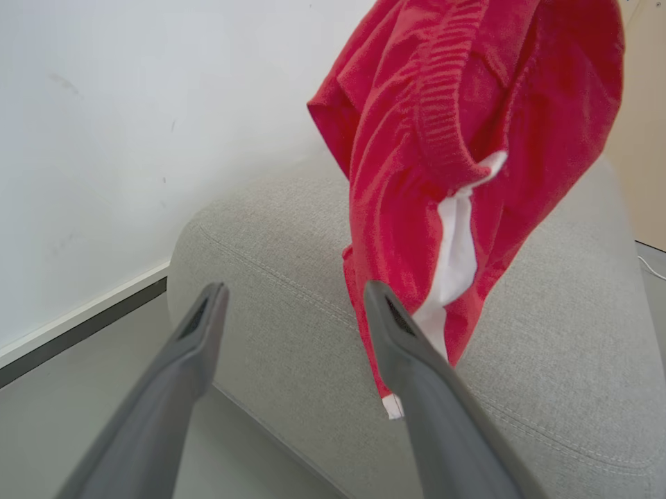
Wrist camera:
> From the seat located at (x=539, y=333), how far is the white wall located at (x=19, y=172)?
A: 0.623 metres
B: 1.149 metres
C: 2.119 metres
A
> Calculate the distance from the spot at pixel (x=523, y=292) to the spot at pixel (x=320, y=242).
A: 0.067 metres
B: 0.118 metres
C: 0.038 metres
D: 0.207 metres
D
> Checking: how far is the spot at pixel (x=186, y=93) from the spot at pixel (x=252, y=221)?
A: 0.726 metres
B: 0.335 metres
B
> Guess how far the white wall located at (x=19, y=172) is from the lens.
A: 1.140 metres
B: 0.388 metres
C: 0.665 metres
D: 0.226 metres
B
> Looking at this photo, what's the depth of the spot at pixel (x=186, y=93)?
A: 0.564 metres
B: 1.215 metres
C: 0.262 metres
A
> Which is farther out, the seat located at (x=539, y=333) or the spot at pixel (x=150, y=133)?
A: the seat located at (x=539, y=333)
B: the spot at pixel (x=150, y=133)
B
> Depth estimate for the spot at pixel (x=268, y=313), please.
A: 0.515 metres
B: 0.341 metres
B
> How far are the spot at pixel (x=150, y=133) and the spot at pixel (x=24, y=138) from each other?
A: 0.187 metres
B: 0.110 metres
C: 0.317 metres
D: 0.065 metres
A
